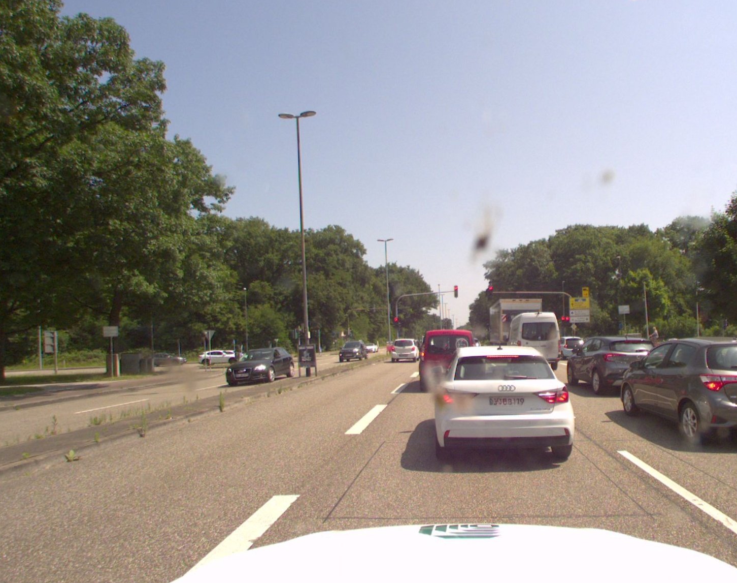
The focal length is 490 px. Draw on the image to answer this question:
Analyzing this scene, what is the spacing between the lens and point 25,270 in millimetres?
21230

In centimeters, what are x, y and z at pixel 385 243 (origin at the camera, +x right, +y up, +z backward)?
(188, 413, -4486)

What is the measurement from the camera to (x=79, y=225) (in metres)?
21.3

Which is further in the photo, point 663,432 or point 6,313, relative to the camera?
point 6,313

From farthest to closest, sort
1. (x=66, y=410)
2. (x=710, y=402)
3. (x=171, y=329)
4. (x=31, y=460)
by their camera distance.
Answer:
1. (x=171, y=329)
2. (x=66, y=410)
3. (x=31, y=460)
4. (x=710, y=402)

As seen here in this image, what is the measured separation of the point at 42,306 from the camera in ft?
110

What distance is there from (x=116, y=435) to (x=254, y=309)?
7230cm

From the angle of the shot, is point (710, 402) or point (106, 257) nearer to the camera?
point (710, 402)

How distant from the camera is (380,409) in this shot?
1060 centimetres

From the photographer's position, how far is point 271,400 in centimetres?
1294

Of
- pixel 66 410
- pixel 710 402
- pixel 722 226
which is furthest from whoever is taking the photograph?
pixel 722 226

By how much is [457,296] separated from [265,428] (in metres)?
40.7

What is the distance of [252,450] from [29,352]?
277 ft

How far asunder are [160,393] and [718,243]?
26.5 m

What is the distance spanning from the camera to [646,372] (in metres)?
7.73

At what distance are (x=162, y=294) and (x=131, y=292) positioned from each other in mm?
3505

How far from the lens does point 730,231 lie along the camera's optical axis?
22558 millimetres

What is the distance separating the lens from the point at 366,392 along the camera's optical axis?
14174mm

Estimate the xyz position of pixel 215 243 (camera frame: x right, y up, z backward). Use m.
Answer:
(-12.28, 3.74, -44.65)

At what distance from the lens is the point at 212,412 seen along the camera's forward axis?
35.0 feet

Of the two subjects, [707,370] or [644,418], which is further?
[644,418]

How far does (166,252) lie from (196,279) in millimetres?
17806

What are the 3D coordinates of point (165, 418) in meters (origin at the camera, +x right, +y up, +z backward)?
(-3.54, -2.29, -9.43)
